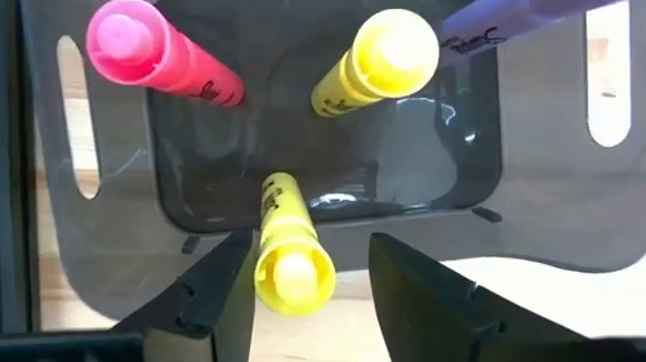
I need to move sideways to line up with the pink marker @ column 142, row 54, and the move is 4 cm left.
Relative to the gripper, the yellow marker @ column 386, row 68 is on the right.
